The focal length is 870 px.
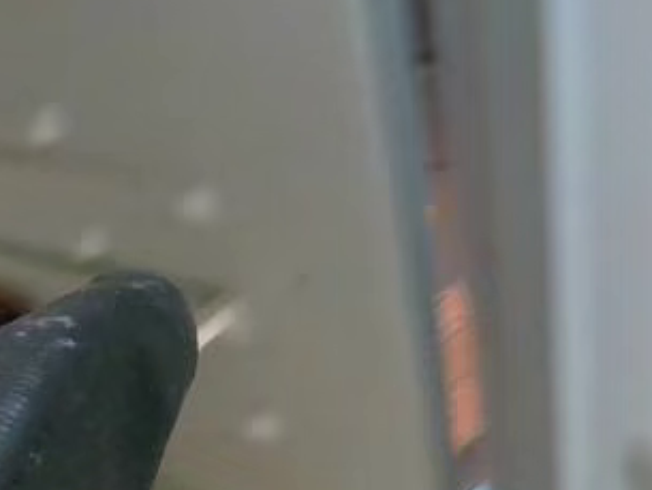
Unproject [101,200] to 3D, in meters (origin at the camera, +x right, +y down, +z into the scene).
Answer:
(-0.105, -0.021, 0.420)

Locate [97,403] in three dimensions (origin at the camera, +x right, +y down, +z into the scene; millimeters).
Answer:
(-19, 14, 76)

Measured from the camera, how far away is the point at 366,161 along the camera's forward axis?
12.60 inches

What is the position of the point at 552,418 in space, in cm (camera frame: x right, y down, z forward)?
(9.2, 7.1, 34.8)

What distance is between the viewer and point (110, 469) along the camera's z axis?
79 mm

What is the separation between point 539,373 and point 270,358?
0.136 meters

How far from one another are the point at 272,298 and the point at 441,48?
0.152m

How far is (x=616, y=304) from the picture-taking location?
28.0 cm

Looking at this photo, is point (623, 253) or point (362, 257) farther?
point (362, 257)

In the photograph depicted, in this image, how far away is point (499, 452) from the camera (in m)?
0.374

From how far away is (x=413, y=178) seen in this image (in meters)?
0.316

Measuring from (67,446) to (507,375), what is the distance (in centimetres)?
29.3

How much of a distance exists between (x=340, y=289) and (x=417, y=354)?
0.042m

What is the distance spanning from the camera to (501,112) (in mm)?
284

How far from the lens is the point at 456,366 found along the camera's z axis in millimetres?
359

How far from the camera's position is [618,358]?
0.290m

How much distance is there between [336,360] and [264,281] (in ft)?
0.158

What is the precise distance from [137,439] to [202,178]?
0.292m

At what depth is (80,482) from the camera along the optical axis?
0.238ft
